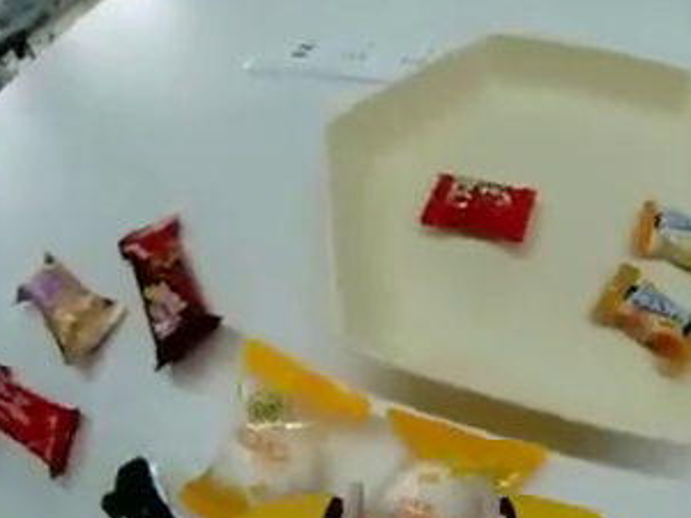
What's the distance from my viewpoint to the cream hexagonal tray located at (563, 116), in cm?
~23.9 cm.
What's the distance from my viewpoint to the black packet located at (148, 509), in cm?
~14.7 cm.
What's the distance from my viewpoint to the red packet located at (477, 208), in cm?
~19.9 cm.
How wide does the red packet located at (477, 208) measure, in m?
~0.025 m.
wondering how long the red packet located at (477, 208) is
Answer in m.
~0.044 m.
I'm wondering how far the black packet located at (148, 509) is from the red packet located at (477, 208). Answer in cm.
~17.9 cm.
